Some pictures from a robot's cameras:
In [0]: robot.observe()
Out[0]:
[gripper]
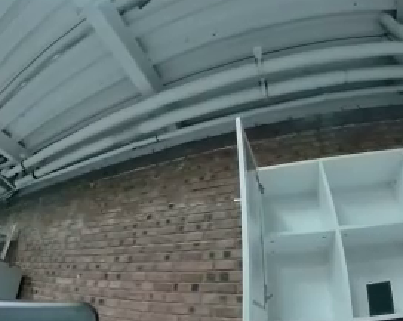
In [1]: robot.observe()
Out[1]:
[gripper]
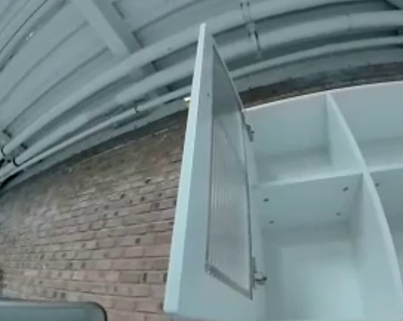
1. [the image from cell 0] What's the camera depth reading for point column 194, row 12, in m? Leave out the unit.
1.42
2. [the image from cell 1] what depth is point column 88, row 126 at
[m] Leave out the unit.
1.66
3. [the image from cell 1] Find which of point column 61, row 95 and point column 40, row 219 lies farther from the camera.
point column 61, row 95
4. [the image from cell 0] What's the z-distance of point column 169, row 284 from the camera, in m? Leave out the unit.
1.08
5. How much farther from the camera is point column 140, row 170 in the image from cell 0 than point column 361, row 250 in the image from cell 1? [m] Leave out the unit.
1.31
